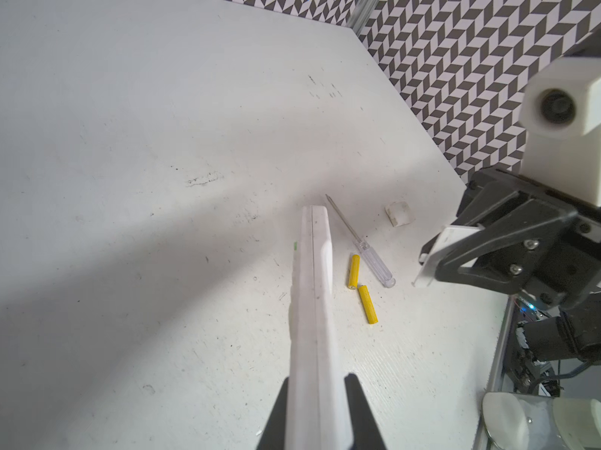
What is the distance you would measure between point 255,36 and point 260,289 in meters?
0.475

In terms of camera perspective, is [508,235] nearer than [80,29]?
Yes

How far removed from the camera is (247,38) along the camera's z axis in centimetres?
51.2

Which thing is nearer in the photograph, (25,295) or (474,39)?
(25,295)

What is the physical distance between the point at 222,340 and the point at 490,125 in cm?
73.4

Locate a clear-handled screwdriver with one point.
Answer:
(376,264)

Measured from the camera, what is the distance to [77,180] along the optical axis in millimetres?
259

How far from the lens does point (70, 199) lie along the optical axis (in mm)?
244

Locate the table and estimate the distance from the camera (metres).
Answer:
(118, 155), 0.302 metres

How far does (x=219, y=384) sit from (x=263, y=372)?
0.152 ft

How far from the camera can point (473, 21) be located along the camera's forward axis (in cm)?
59.2

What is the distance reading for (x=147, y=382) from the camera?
0.195 metres

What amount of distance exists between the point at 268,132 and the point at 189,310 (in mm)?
292

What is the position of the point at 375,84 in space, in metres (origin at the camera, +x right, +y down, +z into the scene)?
(0.202, -0.345, 0.687)

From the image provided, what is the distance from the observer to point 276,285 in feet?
1.042

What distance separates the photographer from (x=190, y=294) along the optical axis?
25.5 centimetres

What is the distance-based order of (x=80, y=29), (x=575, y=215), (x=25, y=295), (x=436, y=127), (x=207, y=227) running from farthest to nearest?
1. (x=436, y=127)
2. (x=80, y=29)
3. (x=207, y=227)
4. (x=25, y=295)
5. (x=575, y=215)

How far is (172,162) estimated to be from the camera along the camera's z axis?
337mm

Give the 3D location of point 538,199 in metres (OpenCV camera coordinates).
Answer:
(0.160, -0.016, 0.166)
